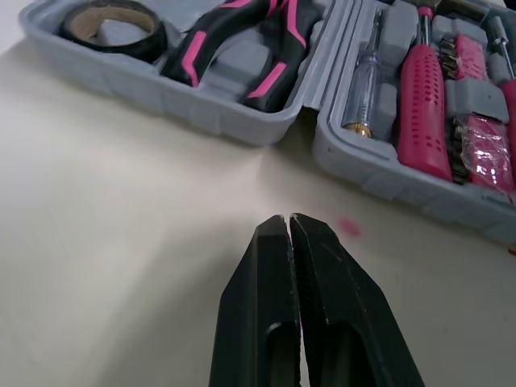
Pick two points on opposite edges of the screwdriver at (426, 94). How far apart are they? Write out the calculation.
Physical span ≈ 2.1 cm
Edge pixels: (401, 97), (443, 93)
Span in the image = √((443 - 401)² + (97 - 93)²) = 42 px
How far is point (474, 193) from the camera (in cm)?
11.8
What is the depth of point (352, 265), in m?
0.071
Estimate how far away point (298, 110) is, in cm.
12.6
